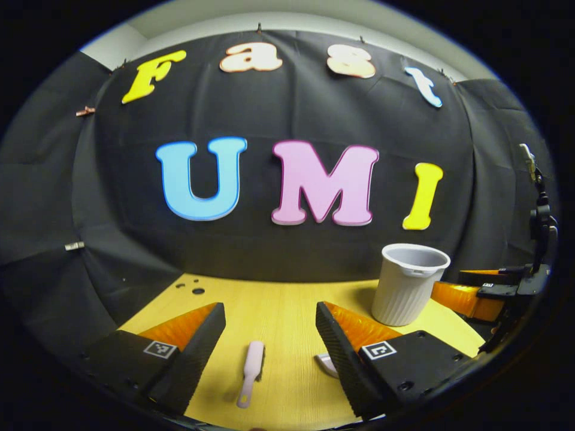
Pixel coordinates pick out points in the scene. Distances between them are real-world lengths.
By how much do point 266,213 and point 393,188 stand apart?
48.3 centimetres

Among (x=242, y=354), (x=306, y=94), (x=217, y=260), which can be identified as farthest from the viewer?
(x=217, y=260)

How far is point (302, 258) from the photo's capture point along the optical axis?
724 mm

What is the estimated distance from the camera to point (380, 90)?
521mm

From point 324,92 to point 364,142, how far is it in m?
0.245

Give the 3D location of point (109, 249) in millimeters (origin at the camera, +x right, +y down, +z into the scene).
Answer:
(-755, 163, 545)

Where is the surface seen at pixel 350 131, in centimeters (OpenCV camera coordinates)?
(22.1, -32.7, 57.8)

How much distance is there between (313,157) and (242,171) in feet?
0.790

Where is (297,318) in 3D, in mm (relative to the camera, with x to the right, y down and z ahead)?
(41, 379, 542)

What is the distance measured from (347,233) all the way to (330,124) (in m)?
0.447

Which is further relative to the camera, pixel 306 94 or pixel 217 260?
pixel 217 260

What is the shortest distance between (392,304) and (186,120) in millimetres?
958

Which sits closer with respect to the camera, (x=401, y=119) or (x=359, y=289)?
(x=401, y=119)

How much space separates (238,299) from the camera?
63.3 cm

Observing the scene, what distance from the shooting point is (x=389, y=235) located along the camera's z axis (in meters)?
0.694

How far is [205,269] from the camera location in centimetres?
73.6

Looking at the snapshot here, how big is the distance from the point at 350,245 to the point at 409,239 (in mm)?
283

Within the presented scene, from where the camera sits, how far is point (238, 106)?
54.1cm

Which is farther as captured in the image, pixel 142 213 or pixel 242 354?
pixel 142 213

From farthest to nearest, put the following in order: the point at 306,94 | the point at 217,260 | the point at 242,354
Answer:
the point at 217,260 → the point at 306,94 → the point at 242,354

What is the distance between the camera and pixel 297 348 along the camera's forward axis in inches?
15.53

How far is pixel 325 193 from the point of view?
64.1 cm

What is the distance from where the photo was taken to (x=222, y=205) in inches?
25.13
